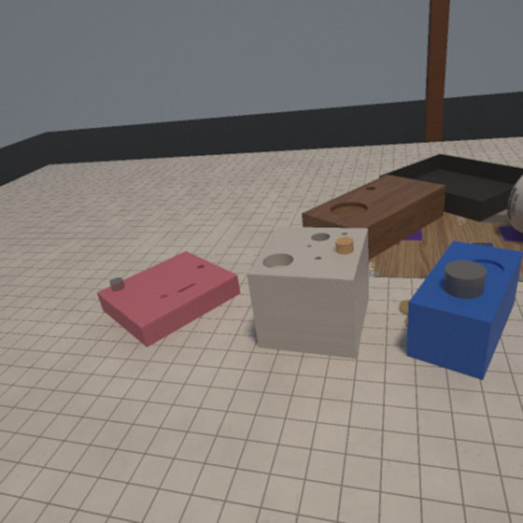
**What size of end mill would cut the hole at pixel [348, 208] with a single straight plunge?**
5 cm.

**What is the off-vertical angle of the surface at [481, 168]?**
0°.

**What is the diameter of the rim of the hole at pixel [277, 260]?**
3 cm.

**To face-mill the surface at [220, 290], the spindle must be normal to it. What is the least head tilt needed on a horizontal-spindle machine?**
1°.

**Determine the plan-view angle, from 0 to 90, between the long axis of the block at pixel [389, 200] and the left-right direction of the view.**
39°.

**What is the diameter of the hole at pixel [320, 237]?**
2 cm.

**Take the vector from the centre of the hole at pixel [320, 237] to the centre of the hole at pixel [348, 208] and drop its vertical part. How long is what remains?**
15 cm.

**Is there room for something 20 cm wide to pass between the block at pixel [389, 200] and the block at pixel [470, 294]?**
Nope.

